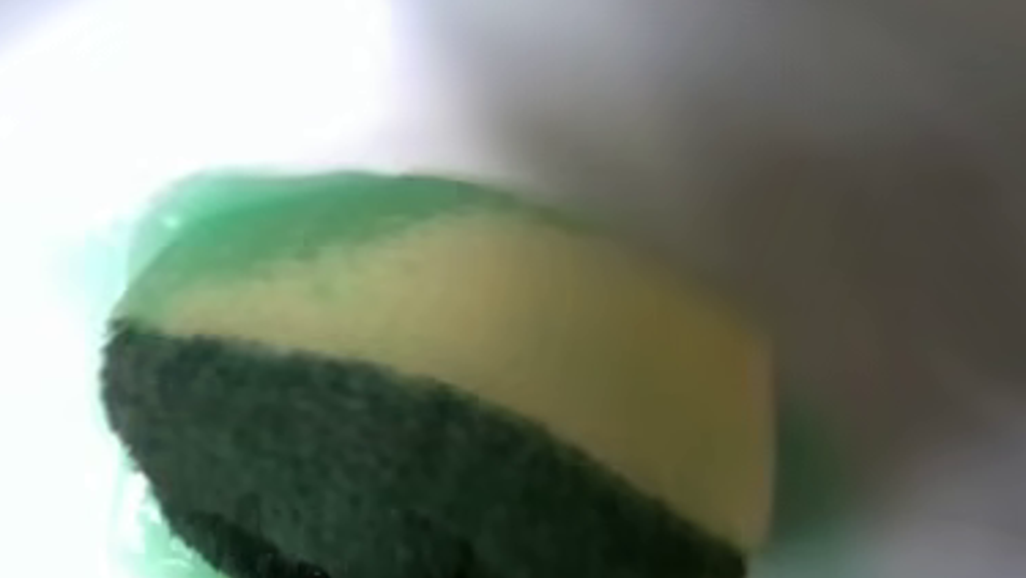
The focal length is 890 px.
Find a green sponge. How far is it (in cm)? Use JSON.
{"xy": [436, 401], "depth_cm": 8.6}
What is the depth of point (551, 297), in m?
0.089
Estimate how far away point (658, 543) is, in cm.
9.7
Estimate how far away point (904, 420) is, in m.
0.103
